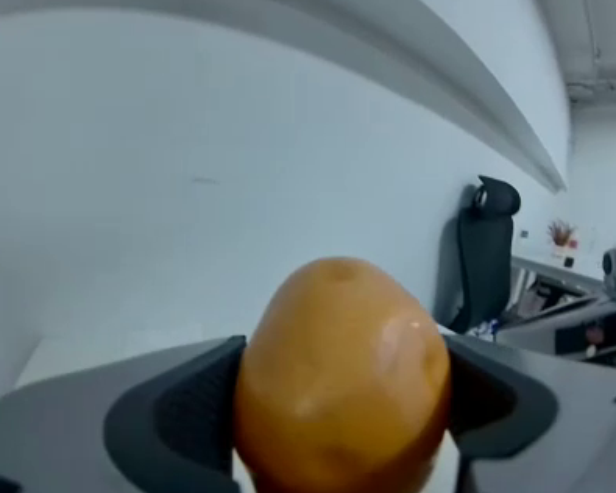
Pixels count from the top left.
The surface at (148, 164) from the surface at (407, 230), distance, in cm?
roughly 66.5cm
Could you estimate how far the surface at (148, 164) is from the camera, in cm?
Depth: 34.0cm.
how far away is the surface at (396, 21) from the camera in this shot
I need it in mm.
Roughly 392mm.
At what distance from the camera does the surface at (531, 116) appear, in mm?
Looks like 742mm.
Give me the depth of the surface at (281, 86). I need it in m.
Looks like 0.396m.
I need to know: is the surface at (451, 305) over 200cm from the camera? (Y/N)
N
